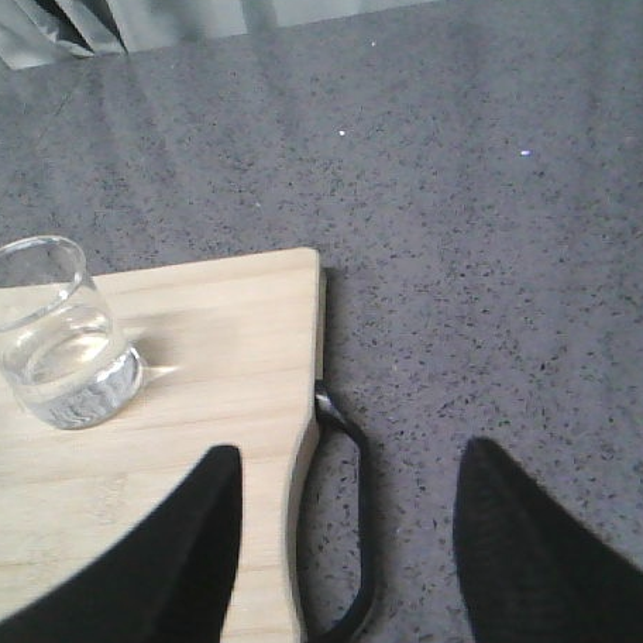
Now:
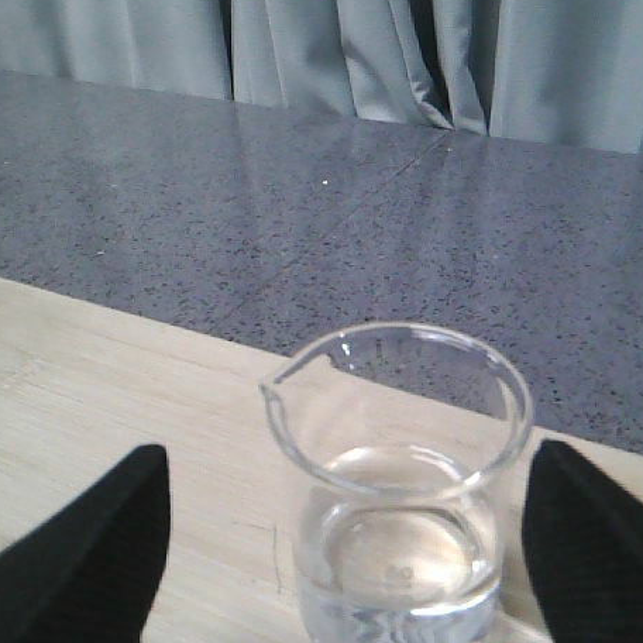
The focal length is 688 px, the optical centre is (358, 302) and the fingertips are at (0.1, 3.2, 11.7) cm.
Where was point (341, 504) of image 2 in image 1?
[32, 357]
